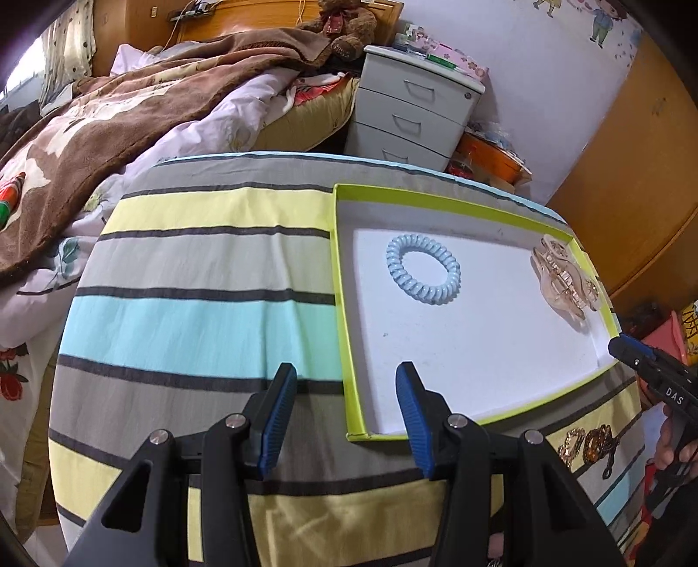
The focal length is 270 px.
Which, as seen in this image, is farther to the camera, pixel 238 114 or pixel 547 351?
pixel 238 114

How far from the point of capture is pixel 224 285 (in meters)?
0.146

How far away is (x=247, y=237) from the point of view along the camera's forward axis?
0.166 meters

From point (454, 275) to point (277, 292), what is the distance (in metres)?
0.117

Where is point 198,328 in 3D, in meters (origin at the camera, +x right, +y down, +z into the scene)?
(-0.079, 0.015, 0.129)

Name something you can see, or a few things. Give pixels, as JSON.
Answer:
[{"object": "blue coil hair tie", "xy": [423, 269]}]

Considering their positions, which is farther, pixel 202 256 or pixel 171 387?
pixel 202 256

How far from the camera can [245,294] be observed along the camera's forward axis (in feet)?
0.475

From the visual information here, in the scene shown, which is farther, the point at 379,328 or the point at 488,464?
the point at 379,328

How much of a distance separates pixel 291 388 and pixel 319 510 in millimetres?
63

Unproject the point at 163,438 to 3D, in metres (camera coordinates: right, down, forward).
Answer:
(-0.054, 0.042, 0.059)

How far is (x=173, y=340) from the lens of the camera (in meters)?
0.123

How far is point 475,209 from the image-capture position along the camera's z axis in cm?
18.9

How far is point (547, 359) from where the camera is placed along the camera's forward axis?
162 millimetres

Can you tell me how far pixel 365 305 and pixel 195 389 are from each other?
10.4 cm

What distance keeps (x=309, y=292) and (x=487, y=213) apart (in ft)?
0.519

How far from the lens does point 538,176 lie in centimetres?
99.8

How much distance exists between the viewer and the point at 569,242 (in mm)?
221
